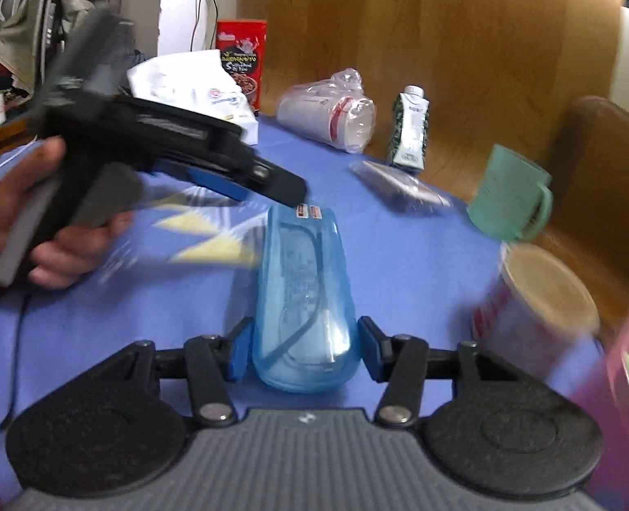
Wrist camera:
the blue pouch distance to camera: 12.8 cm
table (x, y): x=416, y=268
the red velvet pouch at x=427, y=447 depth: not found
